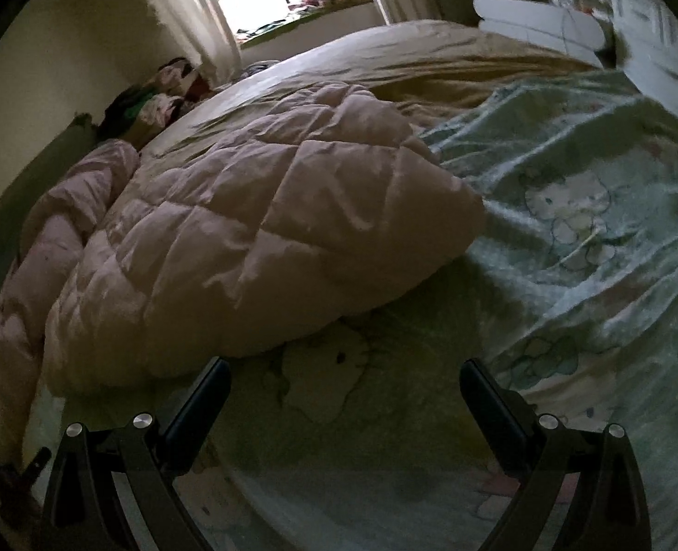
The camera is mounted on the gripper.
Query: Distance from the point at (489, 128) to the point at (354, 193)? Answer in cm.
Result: The vector from the point at (354, 193) to the point at (489, 128) has a length of 19.3 cm.
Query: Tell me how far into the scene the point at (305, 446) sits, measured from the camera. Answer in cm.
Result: The scene depth at the point at (305, 446) is 14.4 cm.
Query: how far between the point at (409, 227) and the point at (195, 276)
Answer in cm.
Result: Between the point at (409, 227) and the point at (195, 276), the distance is 12.4 cm.
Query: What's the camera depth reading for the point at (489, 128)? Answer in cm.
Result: Relative to the camera, the point at (489, 128) sits at a depth of 22.4 cm.
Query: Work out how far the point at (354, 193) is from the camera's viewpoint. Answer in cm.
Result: The camera is separated from the point at (354, 193) by 14.2 cm.
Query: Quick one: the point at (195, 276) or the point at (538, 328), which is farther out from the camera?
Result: For the point at (538, 328) versus the point at (195, 276), the deeper object is the point at (195, 276).
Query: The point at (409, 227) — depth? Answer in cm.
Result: Seen from the camera, the point at (409, 227) lies at a depth of 13.5 cm.
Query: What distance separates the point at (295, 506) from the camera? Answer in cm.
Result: From the look of it, the point at (295, 506) is 12.1 cm from the camera.
